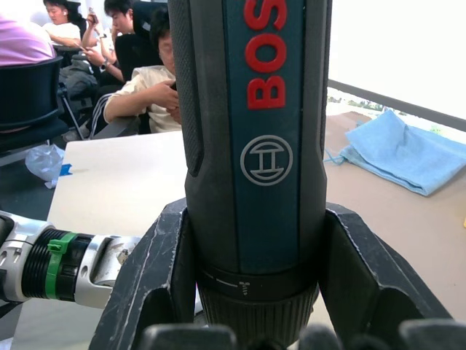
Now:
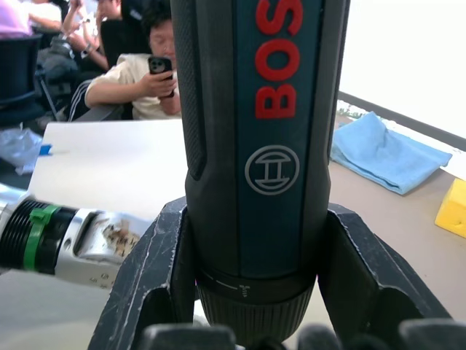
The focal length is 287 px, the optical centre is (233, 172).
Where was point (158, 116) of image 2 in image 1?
[174, 126]
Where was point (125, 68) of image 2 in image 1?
[139, 82]
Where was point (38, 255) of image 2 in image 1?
[58, 283]
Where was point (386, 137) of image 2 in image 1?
[406, 134]
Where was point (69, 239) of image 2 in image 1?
[86, 266]
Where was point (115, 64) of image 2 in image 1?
[130, 78]
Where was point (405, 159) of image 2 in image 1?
[428, 157]
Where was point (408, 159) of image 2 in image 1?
[431, 156]
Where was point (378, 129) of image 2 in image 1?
[397, 126]
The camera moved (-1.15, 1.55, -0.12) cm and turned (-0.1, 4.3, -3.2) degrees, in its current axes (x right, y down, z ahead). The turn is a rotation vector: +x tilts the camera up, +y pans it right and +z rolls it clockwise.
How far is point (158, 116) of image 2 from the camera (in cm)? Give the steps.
Same point in image 1: (174, 126)
Lens distortion: small
With the camera's turn undone = (174, 126) rotated by (0.1, -4.3, 3.2) degrees = (154, 121)
Parallax in y = 121 - 116 = 5 px, too small to triangulate
Estimated depth ≈ 102.5 cm
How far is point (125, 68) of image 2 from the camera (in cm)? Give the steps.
Same point in image 1: (139, 82)
Lens distortion: small
With the camera's turn undone = (139, 82) rotated by (0.1, -4.3, 3.2) degrees = (120, 73)
Parallax in x = 120 - 125 = -5 px, too small to triangulate
Estimated depth ≈ 105.2 cm
